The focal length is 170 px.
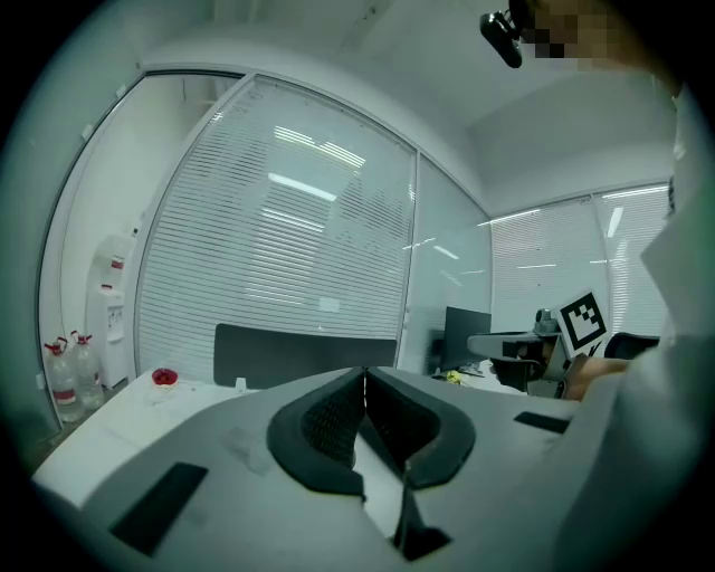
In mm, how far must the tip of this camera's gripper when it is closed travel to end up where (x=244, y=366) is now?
626

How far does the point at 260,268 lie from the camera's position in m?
0.590

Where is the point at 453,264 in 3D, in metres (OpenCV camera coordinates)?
(0.696, -0.162, 1.177)

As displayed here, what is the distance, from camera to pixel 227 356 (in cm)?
47.6

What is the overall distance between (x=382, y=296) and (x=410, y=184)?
0.772 meters

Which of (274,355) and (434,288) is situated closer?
(274,355)

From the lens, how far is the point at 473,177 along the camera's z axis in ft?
4.980

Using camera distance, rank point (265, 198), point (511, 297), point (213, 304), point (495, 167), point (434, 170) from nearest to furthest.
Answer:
point (213, 304) < point (265, 198) < point (434, 170) < point (511, 297) < point (495, 167)

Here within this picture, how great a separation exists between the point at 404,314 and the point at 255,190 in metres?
0.927

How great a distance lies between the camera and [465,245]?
1.294 meters

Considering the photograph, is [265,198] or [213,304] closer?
[213,304]

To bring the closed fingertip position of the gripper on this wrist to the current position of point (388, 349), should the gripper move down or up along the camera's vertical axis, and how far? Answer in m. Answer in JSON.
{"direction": "down", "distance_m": 0.264}

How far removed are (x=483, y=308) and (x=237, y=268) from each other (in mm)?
1911

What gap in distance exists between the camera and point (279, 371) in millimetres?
565

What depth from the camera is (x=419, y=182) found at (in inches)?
40.32

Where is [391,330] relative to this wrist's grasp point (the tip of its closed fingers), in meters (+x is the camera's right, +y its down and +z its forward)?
(0.157, 0.184, 0.766)

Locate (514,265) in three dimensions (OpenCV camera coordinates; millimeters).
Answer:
(1569, -207, 1368)

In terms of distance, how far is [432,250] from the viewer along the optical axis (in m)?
1.062

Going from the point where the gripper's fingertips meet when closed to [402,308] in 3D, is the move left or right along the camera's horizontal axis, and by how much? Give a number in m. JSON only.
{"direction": "right", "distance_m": 0.224}

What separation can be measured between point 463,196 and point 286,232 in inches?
62.69

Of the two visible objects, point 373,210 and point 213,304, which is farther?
point 373,210

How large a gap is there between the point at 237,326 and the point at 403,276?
0.819 metres

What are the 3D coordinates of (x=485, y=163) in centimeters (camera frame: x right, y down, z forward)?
(166.3, -162.9, 165.3)

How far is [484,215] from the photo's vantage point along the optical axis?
5.195 feet

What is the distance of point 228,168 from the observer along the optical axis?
50.9 centimetres

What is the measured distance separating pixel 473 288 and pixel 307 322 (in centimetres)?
138.5

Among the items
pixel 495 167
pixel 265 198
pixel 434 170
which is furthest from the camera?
pixel 495 167
